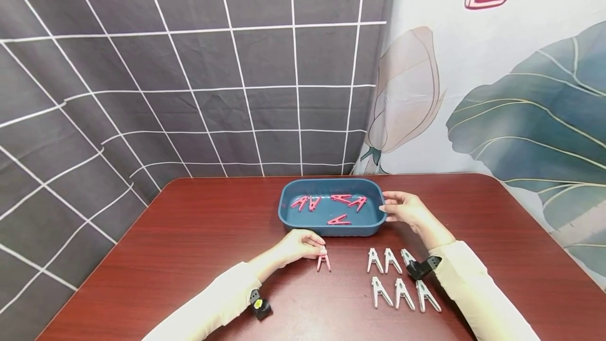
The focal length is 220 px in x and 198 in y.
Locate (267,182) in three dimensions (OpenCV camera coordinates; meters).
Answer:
(-0.101, 0.041, 0.700)

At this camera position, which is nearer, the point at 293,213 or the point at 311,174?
the point at 293,213

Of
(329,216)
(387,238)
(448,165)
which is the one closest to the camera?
(387,238)

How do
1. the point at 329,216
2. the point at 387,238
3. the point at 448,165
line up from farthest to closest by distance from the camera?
1. the point at 448,165
2. the point at 329,216
3. the point at 387,238

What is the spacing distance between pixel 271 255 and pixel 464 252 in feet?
1.036

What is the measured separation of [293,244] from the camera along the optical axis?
431 mm

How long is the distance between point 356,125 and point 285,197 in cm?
28.4

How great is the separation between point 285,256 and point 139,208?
0.466 m

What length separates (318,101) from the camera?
53.9 centimetres

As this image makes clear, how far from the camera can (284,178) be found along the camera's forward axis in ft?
2.355

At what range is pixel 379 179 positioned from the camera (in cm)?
67.1

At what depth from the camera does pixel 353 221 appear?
1.757 ft

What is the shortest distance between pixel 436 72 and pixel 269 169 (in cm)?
50.6

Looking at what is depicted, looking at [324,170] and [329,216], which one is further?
[324,170]

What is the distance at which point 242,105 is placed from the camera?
0.553 meters

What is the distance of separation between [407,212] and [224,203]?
1.513ft

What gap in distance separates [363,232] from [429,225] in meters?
0.142

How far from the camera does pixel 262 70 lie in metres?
0.497

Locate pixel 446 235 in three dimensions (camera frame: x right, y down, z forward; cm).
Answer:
(24.8, 12.3, 37.7)

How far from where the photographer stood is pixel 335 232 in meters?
0.502

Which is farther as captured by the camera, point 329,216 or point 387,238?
point 329,216

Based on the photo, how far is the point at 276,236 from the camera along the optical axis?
54.2cm

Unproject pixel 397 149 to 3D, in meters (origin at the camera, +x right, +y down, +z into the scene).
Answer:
(0.271, -0.065, 0.614)
